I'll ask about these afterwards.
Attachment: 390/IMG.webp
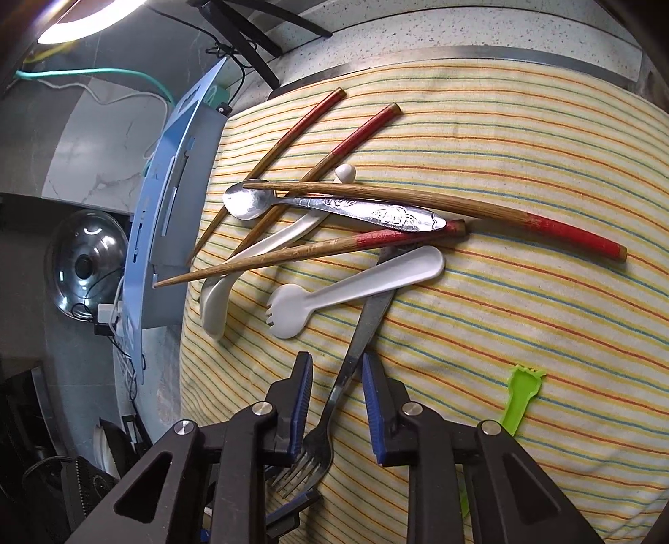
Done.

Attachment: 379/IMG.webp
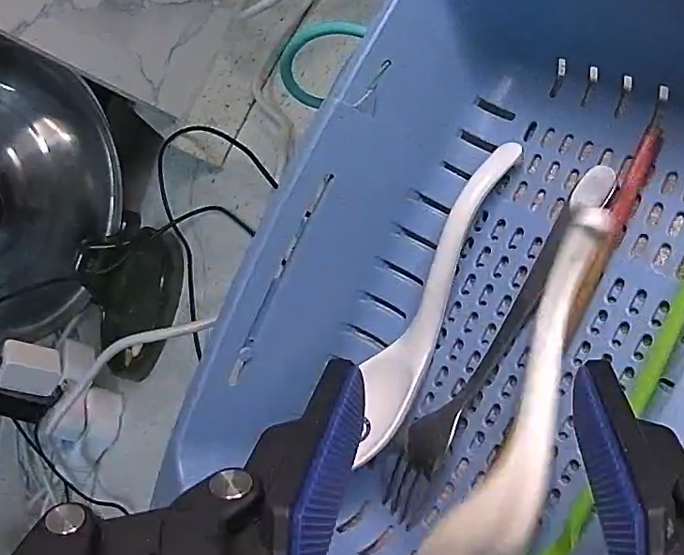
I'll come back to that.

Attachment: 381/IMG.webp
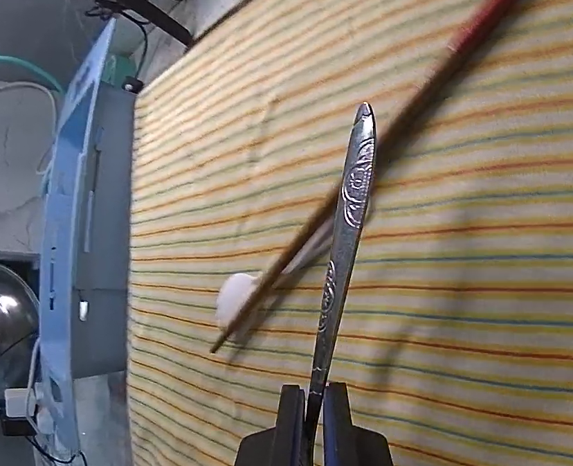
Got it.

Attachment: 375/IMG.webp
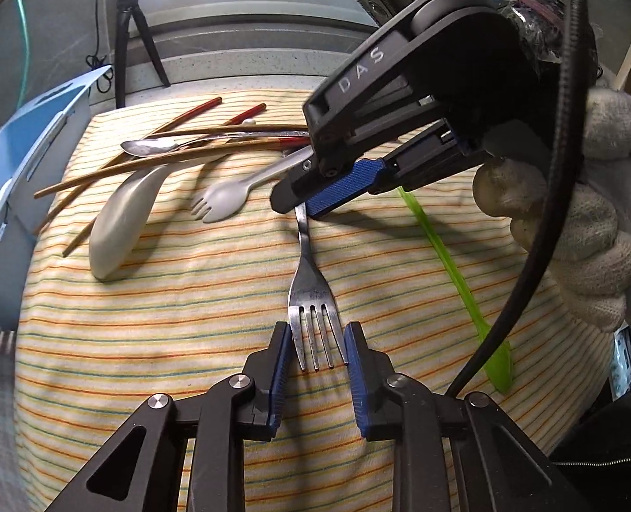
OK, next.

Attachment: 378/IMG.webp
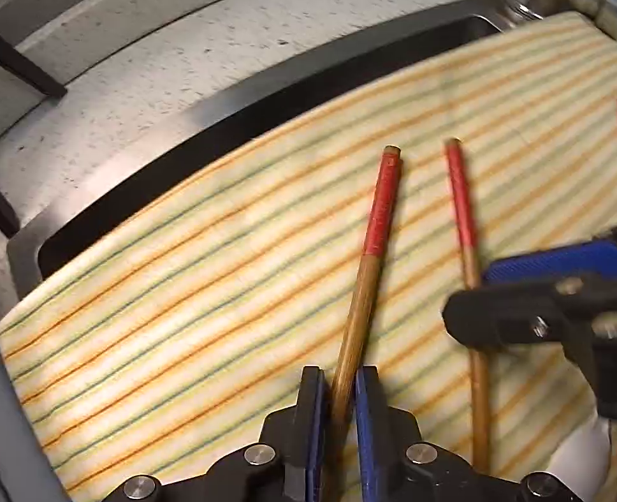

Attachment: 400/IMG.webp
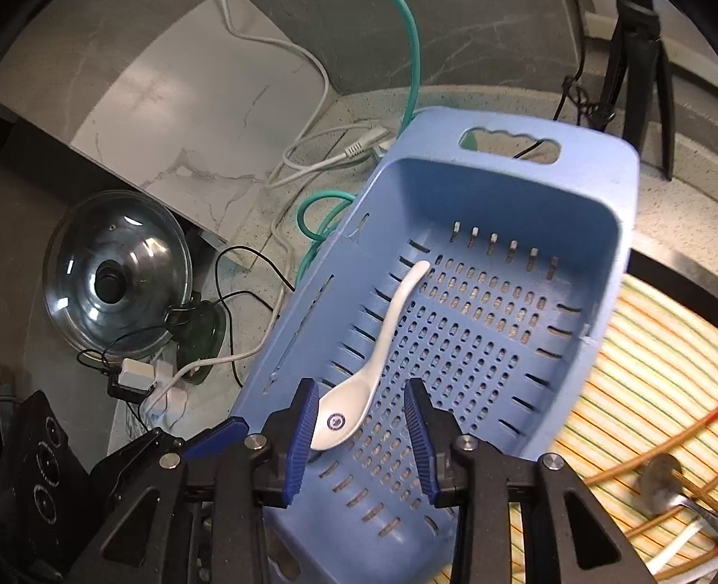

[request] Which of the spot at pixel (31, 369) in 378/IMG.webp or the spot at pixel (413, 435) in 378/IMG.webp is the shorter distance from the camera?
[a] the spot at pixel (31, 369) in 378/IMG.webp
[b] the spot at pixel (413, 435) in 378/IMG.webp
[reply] b
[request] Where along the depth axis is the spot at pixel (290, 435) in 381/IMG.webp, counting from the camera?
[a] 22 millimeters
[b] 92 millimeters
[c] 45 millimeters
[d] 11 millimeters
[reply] b
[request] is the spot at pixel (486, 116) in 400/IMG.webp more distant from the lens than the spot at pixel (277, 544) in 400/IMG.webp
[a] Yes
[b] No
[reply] a
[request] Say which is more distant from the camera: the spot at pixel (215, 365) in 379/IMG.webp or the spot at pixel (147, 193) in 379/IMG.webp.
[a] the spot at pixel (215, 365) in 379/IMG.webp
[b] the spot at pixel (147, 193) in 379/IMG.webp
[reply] b
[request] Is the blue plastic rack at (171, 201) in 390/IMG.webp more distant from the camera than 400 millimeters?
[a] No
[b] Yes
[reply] a
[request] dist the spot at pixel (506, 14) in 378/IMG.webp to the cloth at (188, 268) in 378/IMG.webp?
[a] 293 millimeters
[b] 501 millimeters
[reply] a
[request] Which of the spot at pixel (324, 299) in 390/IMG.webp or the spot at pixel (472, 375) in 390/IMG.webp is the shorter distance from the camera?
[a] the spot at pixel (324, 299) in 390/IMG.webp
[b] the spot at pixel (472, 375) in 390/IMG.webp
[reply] b
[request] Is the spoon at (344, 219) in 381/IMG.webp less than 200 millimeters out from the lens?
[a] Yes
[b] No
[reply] a
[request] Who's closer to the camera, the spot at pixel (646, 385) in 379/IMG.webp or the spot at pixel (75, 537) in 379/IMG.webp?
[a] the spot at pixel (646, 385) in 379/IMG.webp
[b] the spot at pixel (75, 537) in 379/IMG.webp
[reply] b
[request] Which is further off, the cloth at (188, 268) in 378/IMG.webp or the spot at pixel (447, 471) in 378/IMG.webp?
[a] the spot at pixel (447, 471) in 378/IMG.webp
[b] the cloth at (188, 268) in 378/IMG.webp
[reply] b
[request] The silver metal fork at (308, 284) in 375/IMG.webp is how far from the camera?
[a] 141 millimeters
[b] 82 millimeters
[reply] a
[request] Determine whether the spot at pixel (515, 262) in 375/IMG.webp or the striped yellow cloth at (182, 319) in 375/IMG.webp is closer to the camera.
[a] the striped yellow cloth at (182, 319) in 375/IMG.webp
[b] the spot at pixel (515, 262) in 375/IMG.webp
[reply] a
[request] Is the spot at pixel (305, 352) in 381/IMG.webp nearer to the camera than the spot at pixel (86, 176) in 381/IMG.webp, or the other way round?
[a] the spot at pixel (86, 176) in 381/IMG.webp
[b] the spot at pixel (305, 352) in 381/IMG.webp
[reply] b
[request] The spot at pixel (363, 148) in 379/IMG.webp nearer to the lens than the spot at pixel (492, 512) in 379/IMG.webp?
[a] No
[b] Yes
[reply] a
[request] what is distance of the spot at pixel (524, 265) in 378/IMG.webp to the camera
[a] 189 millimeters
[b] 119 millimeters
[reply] b
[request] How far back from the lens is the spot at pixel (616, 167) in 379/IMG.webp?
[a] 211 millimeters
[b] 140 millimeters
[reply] a
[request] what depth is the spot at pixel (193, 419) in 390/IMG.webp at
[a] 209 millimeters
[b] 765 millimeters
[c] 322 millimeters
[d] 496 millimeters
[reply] a
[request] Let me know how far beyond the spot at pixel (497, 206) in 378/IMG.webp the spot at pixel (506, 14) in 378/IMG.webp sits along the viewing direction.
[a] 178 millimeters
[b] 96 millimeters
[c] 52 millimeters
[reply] b
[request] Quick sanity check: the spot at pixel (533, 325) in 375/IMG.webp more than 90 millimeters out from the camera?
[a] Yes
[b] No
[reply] a
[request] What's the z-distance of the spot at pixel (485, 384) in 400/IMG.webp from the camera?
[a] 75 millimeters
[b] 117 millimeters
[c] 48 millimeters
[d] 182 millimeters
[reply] d
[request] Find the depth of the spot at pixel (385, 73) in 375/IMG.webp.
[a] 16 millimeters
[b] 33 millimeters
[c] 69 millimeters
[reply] c
